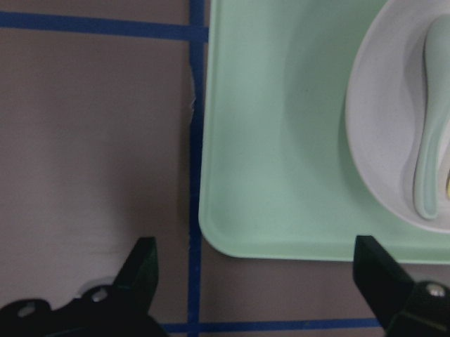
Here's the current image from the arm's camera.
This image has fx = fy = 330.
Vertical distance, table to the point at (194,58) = 0mm
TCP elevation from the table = 93mm
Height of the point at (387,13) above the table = 27mm
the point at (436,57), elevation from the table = 20mm
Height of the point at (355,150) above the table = 22mm
